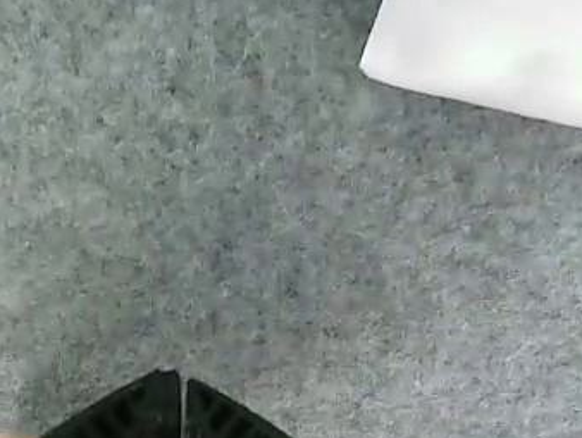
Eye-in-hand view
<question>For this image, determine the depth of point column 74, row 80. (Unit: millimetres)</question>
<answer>approx. 191 mm</answer>
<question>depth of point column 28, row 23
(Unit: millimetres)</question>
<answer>approx. 186 mm</answer>
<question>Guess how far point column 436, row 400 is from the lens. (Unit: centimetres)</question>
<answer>approx. 23.3 cm</answer>
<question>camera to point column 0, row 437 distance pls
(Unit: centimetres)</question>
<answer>approx. 23.6 cm</answer>
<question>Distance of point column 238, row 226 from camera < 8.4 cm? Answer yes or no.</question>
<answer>no</answer>
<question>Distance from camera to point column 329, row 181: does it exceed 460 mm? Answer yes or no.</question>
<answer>no</answer>
